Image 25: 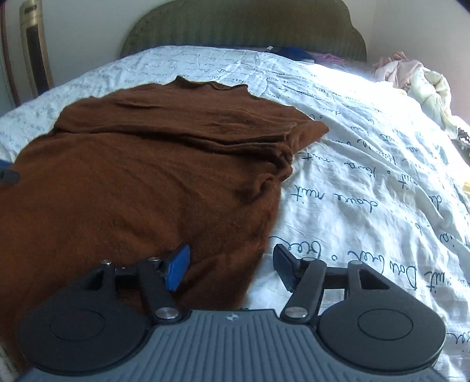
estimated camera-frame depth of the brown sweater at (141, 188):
19.7 centimeters
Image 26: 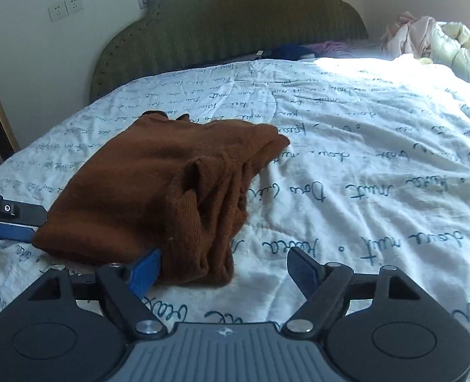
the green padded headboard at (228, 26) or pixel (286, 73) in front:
pixel (286, 73)
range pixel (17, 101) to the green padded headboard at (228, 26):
116.8 centimeters
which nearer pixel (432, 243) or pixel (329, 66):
pixel (432, 243)
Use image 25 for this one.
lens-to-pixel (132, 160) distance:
22.5 centimeters
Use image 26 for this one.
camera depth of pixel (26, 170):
39.8 centimeters
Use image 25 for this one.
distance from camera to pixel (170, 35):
96.8 centimeters
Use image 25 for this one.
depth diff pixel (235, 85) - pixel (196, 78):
-6.1 centimeters
